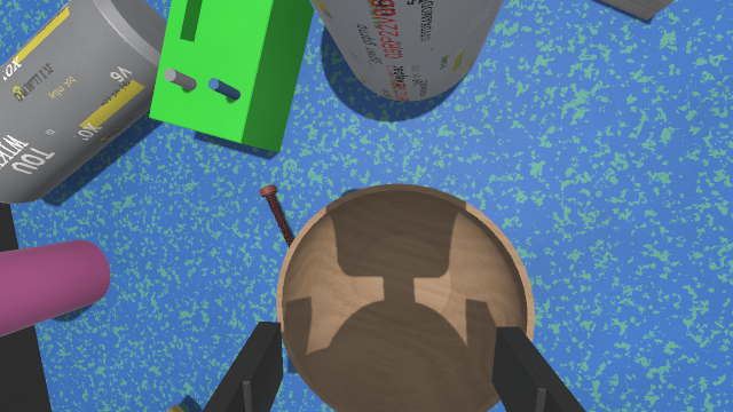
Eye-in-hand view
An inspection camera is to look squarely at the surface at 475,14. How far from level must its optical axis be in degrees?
approximately 0°
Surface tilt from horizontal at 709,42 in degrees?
approximately 0°
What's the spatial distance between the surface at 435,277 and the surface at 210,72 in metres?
approximately 0.15 m
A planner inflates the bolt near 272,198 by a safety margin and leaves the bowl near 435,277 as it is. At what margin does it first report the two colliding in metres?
approximately 0.02 m
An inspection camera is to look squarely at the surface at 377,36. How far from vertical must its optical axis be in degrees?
approximately 90°
